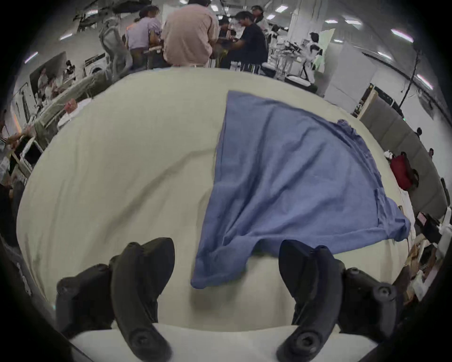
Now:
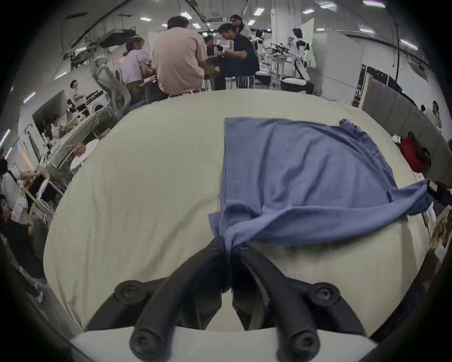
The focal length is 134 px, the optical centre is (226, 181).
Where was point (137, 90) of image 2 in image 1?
[140, 56]
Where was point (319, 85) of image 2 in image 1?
[323, 90]
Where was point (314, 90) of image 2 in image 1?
[317, 93]
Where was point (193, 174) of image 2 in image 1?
[190, 127]
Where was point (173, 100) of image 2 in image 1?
[176, 68]
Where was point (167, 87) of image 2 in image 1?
[172, 56]
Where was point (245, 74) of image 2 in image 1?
[252, 62]
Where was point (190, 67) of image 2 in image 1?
[200, 41]
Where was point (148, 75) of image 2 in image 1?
[155, 44]
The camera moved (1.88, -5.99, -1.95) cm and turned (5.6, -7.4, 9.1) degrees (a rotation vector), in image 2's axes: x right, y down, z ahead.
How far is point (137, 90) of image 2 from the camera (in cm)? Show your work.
Match in image 1: (140, 56)
Lens distortion: too large to triangulate
Depth ≈ 102.4 cm
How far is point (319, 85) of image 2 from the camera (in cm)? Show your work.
Match in image 1: (323, 90)
Lens distortion: too large to triangulate
Depth ≈ 204.0 cm
